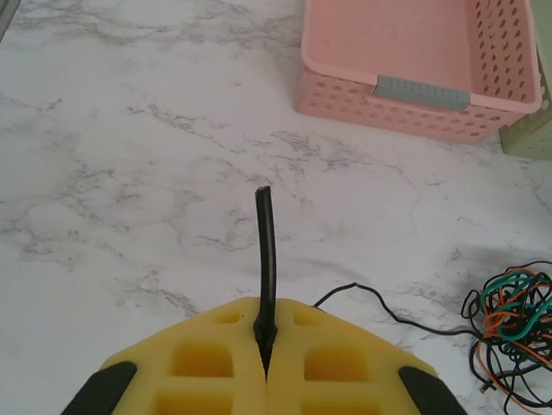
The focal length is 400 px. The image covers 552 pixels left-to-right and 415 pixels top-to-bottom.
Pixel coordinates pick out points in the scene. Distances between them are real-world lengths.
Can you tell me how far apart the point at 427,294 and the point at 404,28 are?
0.302 meters

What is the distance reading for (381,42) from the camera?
449 mm

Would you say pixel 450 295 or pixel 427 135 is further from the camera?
pixel 427 135

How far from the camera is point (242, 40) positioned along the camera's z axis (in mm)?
428

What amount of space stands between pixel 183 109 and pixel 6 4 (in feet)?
0.756

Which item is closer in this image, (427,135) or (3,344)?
(3,344)

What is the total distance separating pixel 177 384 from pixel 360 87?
1.065 feet

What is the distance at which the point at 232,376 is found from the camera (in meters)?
0.064

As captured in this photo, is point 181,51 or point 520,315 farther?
point 181,51

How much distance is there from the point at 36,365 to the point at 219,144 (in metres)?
0.232

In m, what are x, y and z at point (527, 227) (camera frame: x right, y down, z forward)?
(0.242, 0.019, 0.393)

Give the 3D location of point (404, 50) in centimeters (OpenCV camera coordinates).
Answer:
(14.4, -17.6, 45.0)

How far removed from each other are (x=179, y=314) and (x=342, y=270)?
0.141 m

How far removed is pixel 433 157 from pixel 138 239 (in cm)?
29.3

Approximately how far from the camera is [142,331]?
31.0cm

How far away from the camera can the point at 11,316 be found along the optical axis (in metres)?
0.301

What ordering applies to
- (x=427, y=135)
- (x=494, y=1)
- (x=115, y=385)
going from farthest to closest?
(x=494, y=1) → (x=427, y=135) → (x=115, y=385)

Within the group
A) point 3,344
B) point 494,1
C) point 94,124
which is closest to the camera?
point 3,344

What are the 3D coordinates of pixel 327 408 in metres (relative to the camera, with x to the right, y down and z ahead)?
(0.008, 0.030, 0.060)

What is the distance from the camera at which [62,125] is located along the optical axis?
1.192 feet

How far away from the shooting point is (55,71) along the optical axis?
0.383 meters

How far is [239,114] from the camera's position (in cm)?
39.4

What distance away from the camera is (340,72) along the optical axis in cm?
32.7
